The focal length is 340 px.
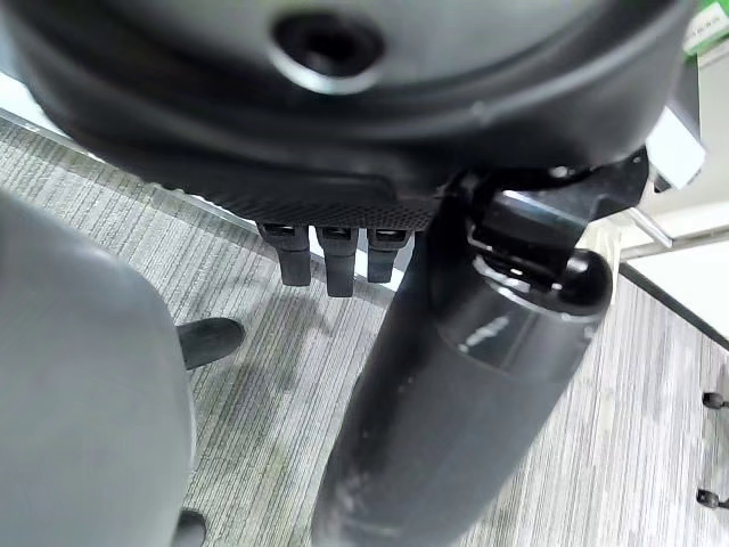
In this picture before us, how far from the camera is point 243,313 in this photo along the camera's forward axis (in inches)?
23.48

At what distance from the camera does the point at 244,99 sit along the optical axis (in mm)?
50

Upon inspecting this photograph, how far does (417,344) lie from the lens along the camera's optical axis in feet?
0.223

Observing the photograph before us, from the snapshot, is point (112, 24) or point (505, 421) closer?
point (112, 24)

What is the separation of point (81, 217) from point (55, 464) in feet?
1.706

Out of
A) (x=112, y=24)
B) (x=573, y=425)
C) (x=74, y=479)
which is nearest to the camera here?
(x=112, y=24)

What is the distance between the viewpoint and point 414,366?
69mm

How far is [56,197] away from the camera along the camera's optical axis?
0.500 metres

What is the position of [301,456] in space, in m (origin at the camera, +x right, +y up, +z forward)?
(-0.140, -0.301, 0.611)

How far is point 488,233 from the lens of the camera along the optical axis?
6.1cm

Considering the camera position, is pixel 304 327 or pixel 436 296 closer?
pixel 436 296

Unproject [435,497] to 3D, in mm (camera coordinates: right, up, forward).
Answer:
(12, -46, 75)

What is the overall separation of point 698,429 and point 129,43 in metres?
1.717

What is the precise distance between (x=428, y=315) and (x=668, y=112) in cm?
32.9

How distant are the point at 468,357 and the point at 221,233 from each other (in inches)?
24.30

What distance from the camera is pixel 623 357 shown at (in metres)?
1.057

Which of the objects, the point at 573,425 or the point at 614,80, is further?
the point at 573,425

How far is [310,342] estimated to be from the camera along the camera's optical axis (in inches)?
25.35

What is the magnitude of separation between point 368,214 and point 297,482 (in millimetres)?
654

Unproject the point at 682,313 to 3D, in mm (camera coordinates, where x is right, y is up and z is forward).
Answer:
(1058, -94, 1199)

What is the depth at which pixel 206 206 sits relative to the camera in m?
0.590

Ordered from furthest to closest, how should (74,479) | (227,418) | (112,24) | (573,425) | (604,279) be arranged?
1. (573,425)
2. (227,418)
3. (74,479)
4. (604,279)
5. (112,24)

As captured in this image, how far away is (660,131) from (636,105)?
30.9cm
